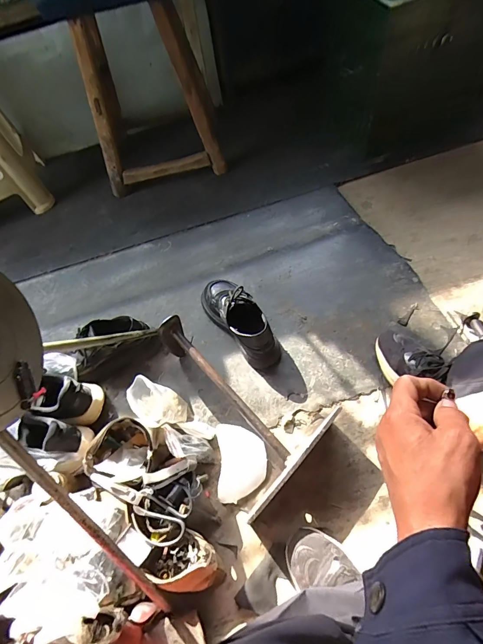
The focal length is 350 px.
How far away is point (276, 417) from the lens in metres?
0.699

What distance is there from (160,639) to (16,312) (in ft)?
1.677

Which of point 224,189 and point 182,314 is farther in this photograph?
point 224,189

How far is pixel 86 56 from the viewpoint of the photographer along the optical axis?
2.477 ft

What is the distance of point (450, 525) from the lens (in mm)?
238

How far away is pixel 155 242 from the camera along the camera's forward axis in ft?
3.070

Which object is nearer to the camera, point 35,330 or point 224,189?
point 35,330

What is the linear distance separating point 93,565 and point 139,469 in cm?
14.5

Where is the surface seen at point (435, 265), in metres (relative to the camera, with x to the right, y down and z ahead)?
(0.433, -0.127, 0.780)

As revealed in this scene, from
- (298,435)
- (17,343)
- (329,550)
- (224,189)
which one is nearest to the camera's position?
(17,343)

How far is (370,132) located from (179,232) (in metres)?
0.508

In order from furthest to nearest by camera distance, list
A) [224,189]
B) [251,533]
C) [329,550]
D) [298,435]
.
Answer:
[224,189] > [298,435] > [251,533] > [329,550]

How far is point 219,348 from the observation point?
2.599 feet

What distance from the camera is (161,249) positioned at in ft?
3.030

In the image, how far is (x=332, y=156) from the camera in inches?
34.05

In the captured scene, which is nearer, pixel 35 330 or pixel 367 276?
pixel 35 330

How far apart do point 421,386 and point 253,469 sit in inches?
16.05

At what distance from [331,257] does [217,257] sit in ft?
0.929

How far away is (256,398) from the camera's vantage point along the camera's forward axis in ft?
2.363

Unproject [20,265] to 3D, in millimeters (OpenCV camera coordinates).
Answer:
(-591, -150, 935)

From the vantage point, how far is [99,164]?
1038mm

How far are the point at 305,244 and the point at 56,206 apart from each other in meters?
0.728

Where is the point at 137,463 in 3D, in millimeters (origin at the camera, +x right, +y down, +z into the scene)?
(-184, 250, 619)
